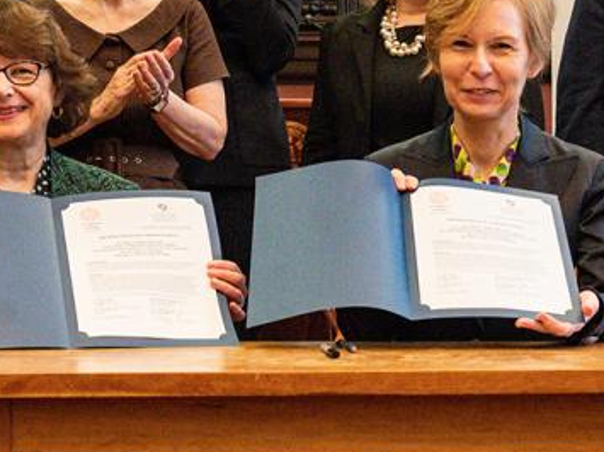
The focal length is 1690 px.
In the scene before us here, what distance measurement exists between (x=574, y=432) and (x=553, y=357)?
10cm

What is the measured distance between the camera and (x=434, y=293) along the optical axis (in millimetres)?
2256

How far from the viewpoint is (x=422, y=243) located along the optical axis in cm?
231

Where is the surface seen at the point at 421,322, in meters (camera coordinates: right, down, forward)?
(0.18, 0.15, 2.63)

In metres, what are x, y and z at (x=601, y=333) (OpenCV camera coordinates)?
(0.42, 0.15, 2.40)

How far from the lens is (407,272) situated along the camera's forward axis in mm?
2292

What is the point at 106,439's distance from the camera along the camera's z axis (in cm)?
216

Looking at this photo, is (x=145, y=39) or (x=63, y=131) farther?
(x=145, y=39)

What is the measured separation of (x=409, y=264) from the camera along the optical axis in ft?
7.54

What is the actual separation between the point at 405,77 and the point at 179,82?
0.49 m

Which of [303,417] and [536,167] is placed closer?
[303,417]

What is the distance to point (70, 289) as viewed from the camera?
2.30m

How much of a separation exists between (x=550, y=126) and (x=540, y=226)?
2842 millimetres

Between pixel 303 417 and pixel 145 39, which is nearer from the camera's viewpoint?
pixel 303 417

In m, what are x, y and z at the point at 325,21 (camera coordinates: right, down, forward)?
(0.08, -0.69, 5.66)

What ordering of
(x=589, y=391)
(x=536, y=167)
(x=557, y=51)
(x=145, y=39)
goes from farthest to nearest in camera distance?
(x=557, y=51)
(x=145, y=39)
(x=536, y=167)
(x=589, y=391)

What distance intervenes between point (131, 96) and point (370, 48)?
629 mm

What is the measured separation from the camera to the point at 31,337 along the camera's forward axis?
7.35 ft

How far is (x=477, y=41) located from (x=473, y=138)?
0.51 feet

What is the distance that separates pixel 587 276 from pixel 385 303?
1.46 ft

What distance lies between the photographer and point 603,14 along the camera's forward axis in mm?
3538

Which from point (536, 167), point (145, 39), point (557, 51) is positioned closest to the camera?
point (536, 167)

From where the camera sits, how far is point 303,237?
2.33 m
